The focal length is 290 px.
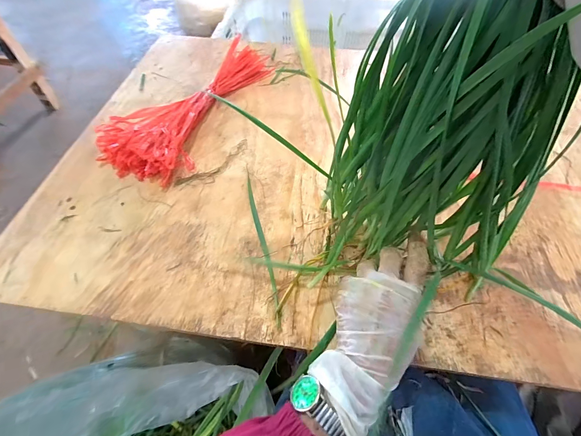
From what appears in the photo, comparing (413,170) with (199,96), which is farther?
(199,96)

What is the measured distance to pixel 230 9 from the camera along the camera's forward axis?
0.86 meters

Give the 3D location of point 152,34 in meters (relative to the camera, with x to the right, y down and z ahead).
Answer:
(-0.751, -1.001, 1.601)

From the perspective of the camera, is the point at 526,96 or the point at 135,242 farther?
the point at 135,242

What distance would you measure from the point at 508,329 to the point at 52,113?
1681mm

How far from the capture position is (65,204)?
0.40 meters

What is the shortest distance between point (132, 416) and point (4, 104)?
130.0 centimetres

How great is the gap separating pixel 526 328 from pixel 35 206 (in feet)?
2.02

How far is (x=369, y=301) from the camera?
0.26 meters

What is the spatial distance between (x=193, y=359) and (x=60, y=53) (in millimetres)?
1978

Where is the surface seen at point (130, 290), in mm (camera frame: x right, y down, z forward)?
(-182, 83, 334)

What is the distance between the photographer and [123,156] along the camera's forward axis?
412mm

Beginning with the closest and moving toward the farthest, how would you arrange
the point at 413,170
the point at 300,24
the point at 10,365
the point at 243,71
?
the point at 413,170, the point at 243,71, the point at 10,365, the point at 300,24

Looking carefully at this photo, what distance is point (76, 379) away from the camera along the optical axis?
47.8 cm

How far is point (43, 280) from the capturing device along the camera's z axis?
34.1cm

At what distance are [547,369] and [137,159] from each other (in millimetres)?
536

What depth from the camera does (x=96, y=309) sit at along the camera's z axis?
320mm

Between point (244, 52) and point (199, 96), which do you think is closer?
point (199, 96)

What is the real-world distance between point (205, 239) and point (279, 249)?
0.313 feet

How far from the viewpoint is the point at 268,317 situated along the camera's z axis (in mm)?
318

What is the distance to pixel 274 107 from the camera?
1.708ft

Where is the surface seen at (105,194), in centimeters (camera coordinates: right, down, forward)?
(-25.8, -3.3, 40.9)

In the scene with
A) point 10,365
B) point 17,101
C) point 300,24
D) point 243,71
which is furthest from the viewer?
point 17,101
